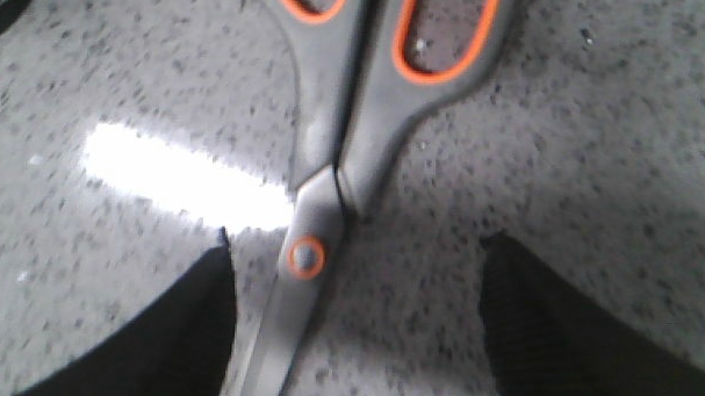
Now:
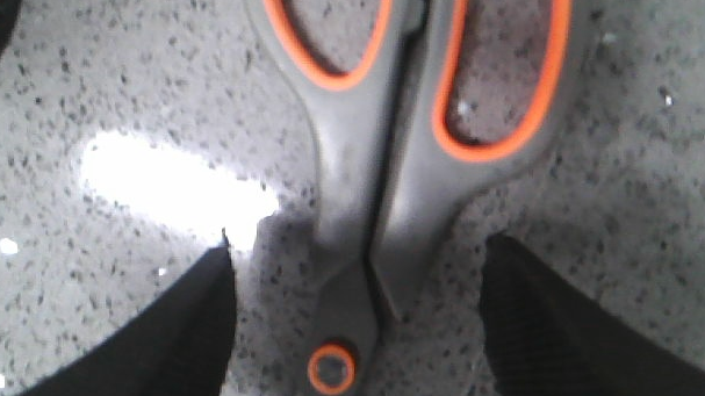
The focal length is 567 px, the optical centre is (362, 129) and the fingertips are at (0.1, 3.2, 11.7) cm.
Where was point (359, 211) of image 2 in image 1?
[330, 126]
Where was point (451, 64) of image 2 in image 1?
[409, 0]
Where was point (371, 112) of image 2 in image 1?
[342, 44]
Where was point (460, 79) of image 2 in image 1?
[418, 20]
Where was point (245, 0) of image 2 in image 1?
out of view
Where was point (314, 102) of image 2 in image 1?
[295, 34]
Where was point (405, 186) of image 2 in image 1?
[368, 104]
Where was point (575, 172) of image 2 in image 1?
[510, 98]
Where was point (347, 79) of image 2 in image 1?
[323, 16]
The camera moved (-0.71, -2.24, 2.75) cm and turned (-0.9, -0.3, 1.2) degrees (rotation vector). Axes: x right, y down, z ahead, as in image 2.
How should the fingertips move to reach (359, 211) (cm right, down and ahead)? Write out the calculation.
Same point in image 1: (330, 126)
Lens distortion: small
Without the rotation = (330, 126) rotated by (0.9, 0.3, -1.2) degrees = (333, 118)
Parallax in y = 118 - 211 = -93 px
Pixels from centre = 118 - 129 = -11 px
Depth = (focal length * move down - pixels from centre * move ahead) / parallax = (567 * (-2.24) - (-11) * 2.75) / (-93) = (-1270.08 - (-30.25)) / (-93) = -1239.83 / (-93) = 13.3 cm
Right of the camera = (x - centre x) * depth / focal length = (359 - 362) * 13.3 / 567 = -0.1 cm
Down from the camera = (y - centre y) * depth / focal length = (211 - 129) * 13.3 / 567 = 1.9 cm
Offset = (right, down, depth) - fingertips = (-0.1, 1.9, 13.3) - (0.1, 3.2, 11.7) = (-0.2, -1.3, 1.6) cm
Would closing now pinch that exact spot? no
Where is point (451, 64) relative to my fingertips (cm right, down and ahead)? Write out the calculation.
Same point in image 1: (409, 0)
Lens distortion: small
Without the rotation = (409, 0) rotated by (0.9, 0.3, -1.2) degrees = (409, -10)
Parallax in y = -10 - 64 = -74 px
Pixels from centre = -10 - 129 = -139 px
Depth = (focal length * move down - pixels from centre * move ahead) / parallax = (567 * (-2.24) - (-139) * 2.75) / (-74) = (-1270.08 - (-382.25)) / (-74) = -887.83 / (-74) = 12.0 cm
Right of the camera = (x - centre x) * depth / focal length = (451 - 362) * 12.0 / 567 = 1.9 cm
Down from the camera = (y - centre y) * depth / focal length = (64 - 129) * 12.0 / 567 = -1.4 cm
Offset = (right, down, depth) - fingertips = (1.9, -1.4, 12.0) - (0.1, 3.2, 11.7) = (1.8, -4.6, 0.3) cm
Would closing now pinch that exact spot? no
